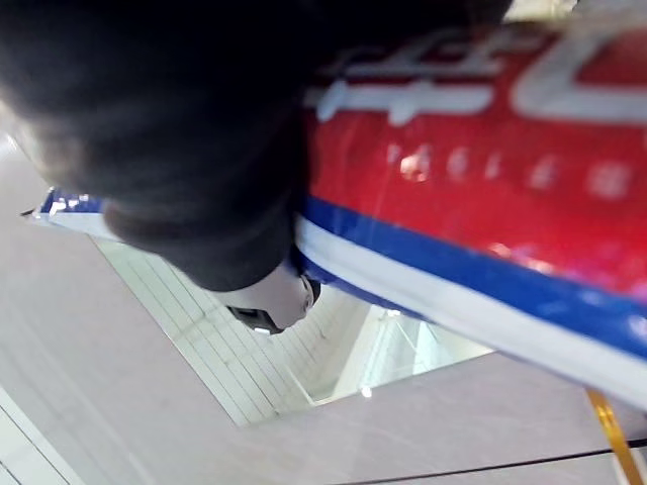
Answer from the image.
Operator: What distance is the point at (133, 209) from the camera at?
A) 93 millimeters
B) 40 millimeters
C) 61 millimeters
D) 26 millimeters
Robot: C
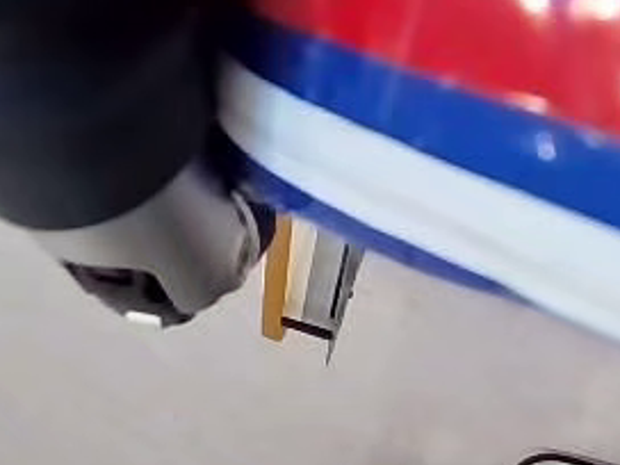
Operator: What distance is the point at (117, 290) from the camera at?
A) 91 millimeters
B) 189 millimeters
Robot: A
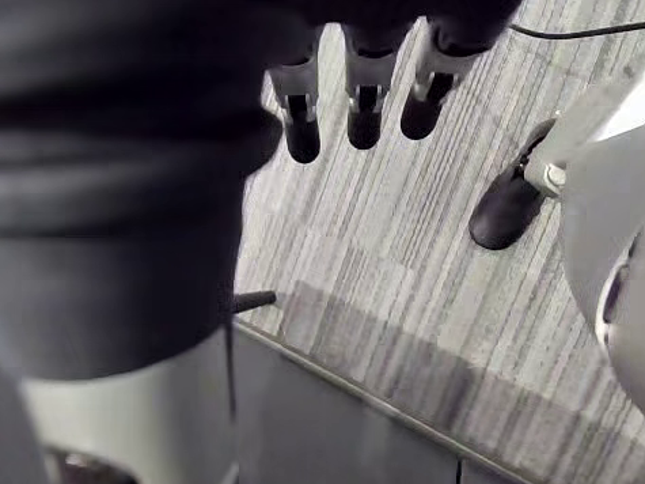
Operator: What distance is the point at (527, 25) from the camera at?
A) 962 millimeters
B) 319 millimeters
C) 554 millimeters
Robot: C
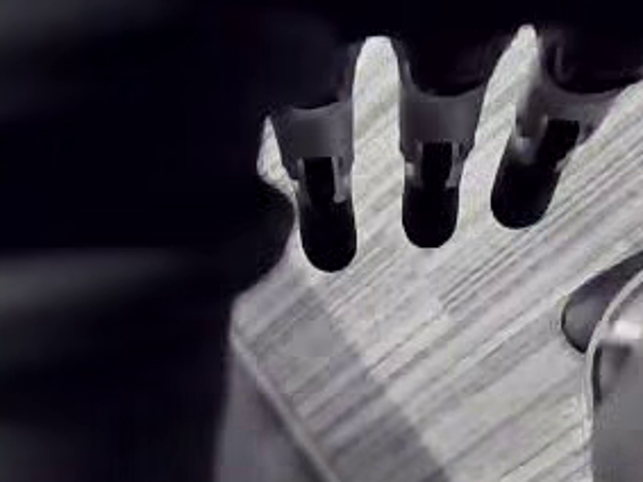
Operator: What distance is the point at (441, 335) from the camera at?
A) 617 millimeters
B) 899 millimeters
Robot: A
